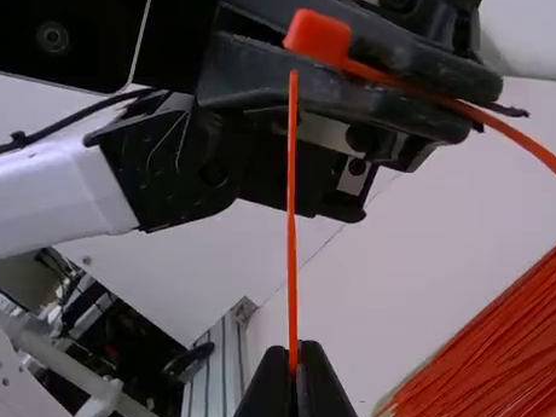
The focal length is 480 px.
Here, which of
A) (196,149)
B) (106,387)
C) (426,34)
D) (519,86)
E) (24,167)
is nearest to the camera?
(426,34)

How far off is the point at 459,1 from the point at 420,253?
1.836 feet

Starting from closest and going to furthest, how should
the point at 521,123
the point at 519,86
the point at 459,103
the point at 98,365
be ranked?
the point at 459,103 → the point at 521,123 → the point at 519,86 → the point at 98,365

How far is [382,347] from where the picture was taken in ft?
1.915

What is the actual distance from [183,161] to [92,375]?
117.7 cm

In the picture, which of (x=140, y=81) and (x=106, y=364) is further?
(x=106, y=364)

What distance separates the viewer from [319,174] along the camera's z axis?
0.503 feet

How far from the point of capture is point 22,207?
250 millimetres

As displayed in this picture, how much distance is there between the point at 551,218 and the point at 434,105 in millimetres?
535

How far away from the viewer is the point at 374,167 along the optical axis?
0.158 m

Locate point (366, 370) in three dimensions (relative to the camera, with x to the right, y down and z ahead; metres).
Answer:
(0.108, 0.196, 0.576)

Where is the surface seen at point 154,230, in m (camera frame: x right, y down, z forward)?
(-0.063, 0.011, 0.244)

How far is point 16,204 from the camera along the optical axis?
0.250 m

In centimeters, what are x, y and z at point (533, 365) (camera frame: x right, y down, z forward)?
(22.5, 13.8, 41.1)

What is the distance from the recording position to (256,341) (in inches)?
32.51

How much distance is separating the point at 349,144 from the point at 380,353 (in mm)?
497

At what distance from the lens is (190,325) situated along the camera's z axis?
0.919 m

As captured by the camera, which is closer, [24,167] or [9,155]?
[24,167]

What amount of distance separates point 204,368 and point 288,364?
79.3 cm

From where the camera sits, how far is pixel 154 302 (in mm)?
894

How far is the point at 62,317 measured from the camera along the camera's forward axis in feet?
5.860

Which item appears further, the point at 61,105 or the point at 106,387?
the point at 106,387

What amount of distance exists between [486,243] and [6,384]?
0.508m
